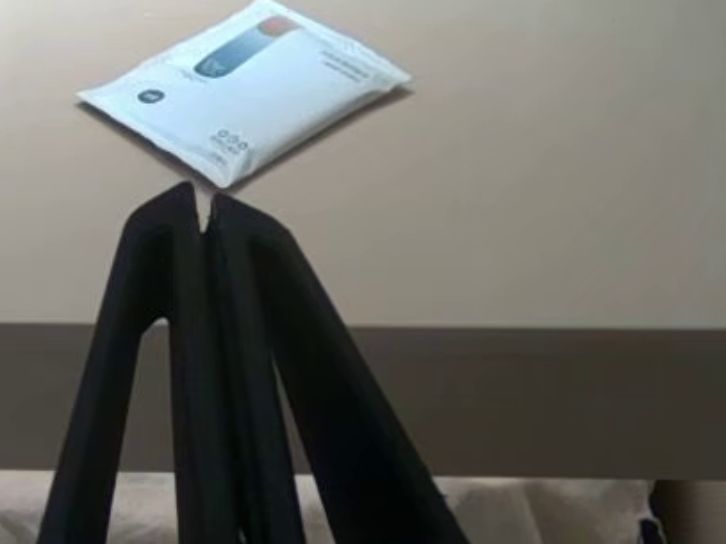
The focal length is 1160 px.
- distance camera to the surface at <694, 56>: 23.4 in
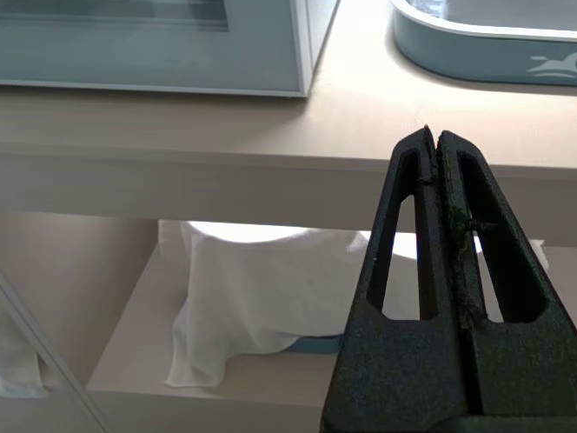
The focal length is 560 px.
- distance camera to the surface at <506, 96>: 20.7 in
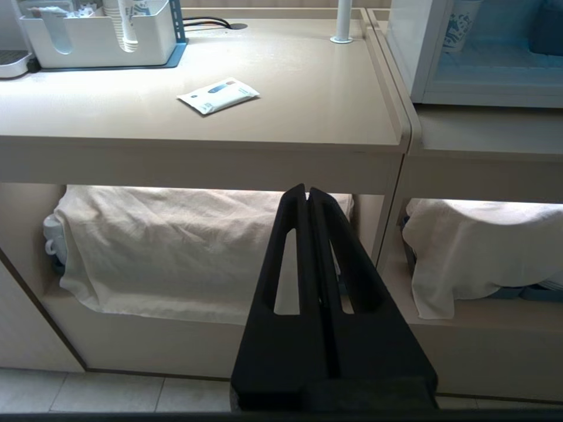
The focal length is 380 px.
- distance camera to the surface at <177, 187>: 25.9 in
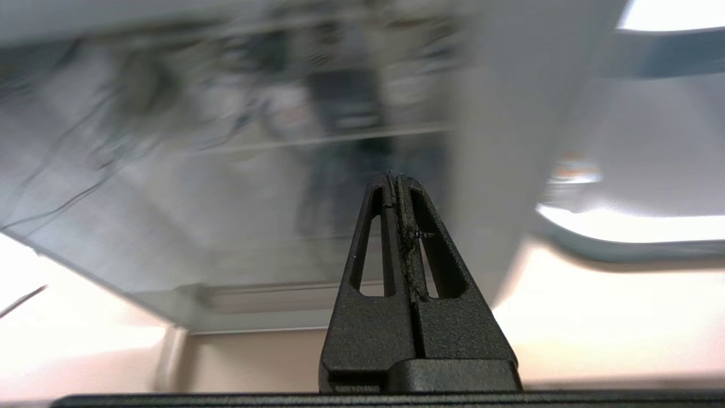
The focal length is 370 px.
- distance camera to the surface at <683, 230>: 16.2 in
